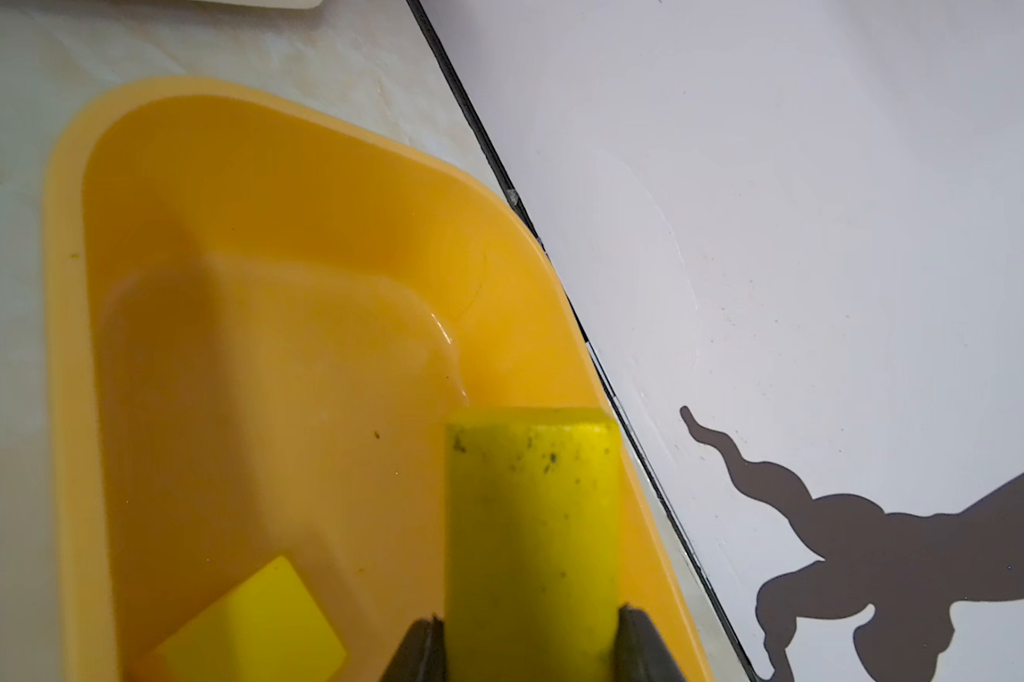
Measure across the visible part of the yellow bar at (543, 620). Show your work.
True size ≈ 2.8 cm
Edges: (445, 619), (616, 621)
Size in pixels = √((616 − 445)² + (621 − 619)²) = 171 px
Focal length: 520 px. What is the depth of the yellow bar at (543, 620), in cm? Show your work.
Depth = focal length × true size ÷ size in pixels = 520 × 2.8 ÷ 171 = 8.5 cm
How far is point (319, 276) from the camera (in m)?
0.21
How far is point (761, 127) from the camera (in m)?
0.32
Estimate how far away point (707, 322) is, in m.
0.35
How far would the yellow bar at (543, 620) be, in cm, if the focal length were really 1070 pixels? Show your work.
Depth = focal length × true size ÷ size in pixels = 1070 × 2.8 ÷ 171 = 17.5 cm
